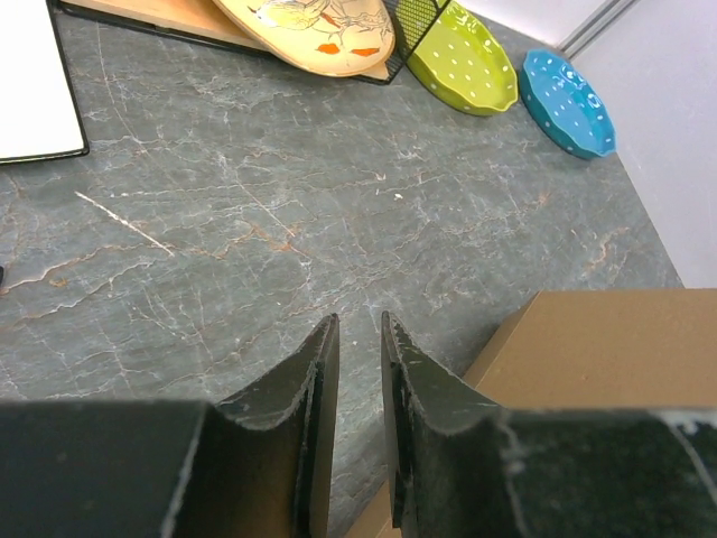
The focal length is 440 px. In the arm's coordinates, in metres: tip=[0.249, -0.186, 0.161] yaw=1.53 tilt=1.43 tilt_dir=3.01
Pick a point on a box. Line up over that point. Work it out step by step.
Box: pixel (616, 348)
Going straight down, the gripper lands at: (238, 411)
Offset right in the image: about 0.208 m
Offset up in the image: about 0.038 m
Image right, in the arm's axes = (cos(yaw), sin(yaw)) = (cos(1.53), sin(1.53)) = (0.041, 0.999)
Image up, in the arm's axes = (-sin(yaw), cos(yaw)) = (-0.999, 0.041)
Move = offset right * image right + offset up * image up = 0.208 * (0.041, 0.999) + 0.038 * (-0.999, 0.041) = (-0.029, 0.209) m
Goal = tip + move = (0.249, -0.186) + (-0.029, 0.209) = (0.220, 0.023) m
Distance to move = sqrt((-0.029)^2 + 0.209^2) = 0.211 m
Lined up before moving (within 0.02 m)? 0.211 >= 0.02, so no
